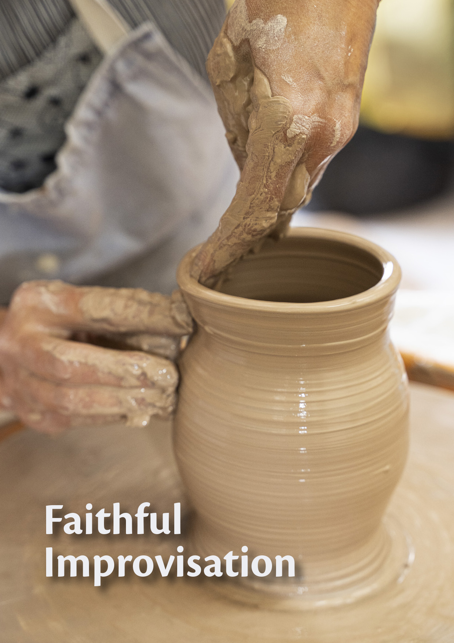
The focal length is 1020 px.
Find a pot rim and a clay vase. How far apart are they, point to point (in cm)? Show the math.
Pot rim: pixel (302, 308), depth: about 49.4 cm
Clay vase: pixel (297, 412), depth: about 52.2 cm
Offset in the image plane: about 5.3 cm
Depth offset = 52.2 - 49.4 = 2.8 cm
Total distance = sqrt(offset in the image plane^2 + depth offset^2) = sqrt(5.3^2 + 2.8^2) = 6.0 cm
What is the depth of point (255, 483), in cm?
53.1
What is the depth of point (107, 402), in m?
0.568
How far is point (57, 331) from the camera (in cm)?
59.3
